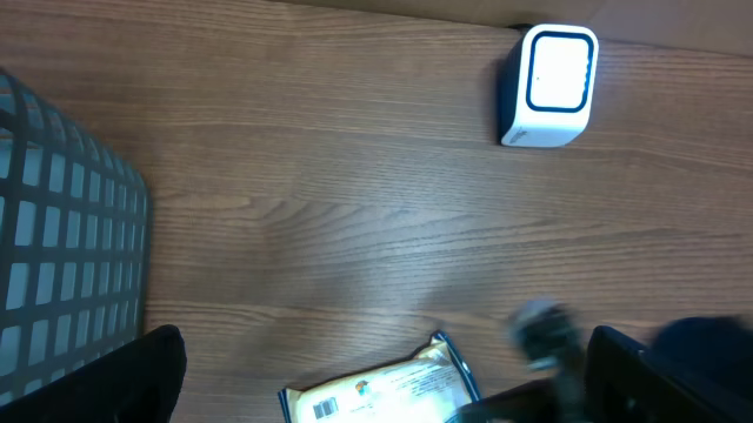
<question>left/right distance from the fingertips to the grey plastic basket at (74, 194)
Give it in meters.</question>
<answer>0.216 m to the left, approximately.</answer>
<question>left/right distance from the fingertips to the white barcode scanner at (547, 74)
Give it in meters.</question>
<answer>0.185 m to the right, approximately.</answer>
<question>Along the direction of approach, how far does the grey plastic basket at (74, 194) lie ahead of the tips in meters?</question>
<answer>Around 0.176 m to go.</answer>
<question>Determine if the end effector, advanced 0.5 m along its pointing direction, would still be short of the white barcode scanner at (547, 74). (Y/N)</question>
<answer>N.</answer>
